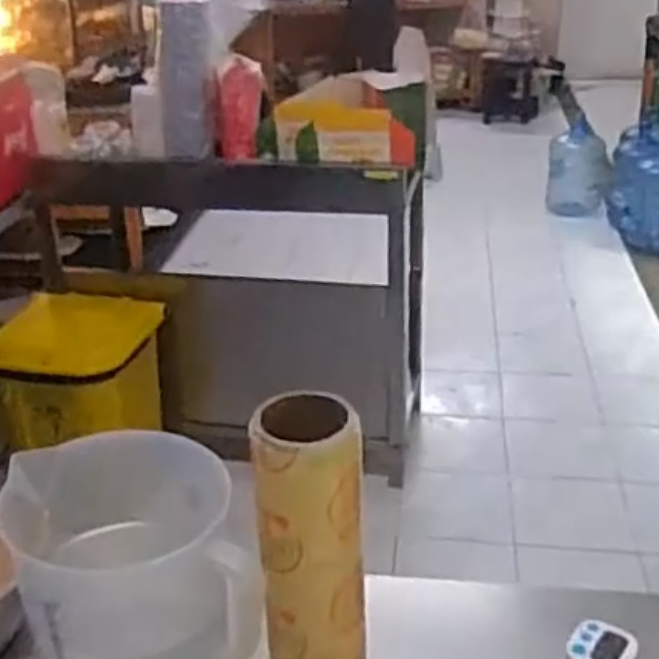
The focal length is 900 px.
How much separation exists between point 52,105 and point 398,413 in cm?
114.3

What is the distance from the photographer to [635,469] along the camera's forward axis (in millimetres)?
2429

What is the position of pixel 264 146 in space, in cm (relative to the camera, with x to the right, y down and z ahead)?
(-16.8, -47.1, 229.1)

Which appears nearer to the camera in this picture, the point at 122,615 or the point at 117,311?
the point at 122,615

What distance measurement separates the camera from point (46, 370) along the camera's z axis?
6.741 feet

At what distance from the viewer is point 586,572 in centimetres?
214.3

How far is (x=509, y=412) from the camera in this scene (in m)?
2.838

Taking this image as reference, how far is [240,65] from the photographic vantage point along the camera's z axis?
2182mm

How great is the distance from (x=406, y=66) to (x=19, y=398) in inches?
48.06

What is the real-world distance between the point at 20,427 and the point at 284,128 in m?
0.944

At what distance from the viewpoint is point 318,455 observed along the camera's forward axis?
740 millimetres

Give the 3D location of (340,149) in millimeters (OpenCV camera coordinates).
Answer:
(22, -409, 2036)

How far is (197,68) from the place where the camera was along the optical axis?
210.2 centimetres

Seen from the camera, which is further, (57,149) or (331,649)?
(57,149)

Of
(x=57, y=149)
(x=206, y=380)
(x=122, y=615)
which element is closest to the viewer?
(x=122, y=615)

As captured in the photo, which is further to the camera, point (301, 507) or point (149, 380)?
point (149, 380)

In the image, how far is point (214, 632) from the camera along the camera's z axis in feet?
2.581

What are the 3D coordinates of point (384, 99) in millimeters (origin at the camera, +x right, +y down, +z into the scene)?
(132, -566, 2202)

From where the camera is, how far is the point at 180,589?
0.768m

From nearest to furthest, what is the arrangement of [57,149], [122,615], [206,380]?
[122,615] → [57,149] → [206,380]

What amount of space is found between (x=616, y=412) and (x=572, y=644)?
1.871 meters

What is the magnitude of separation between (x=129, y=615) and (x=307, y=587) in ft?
0.508

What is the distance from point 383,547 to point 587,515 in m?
0.517
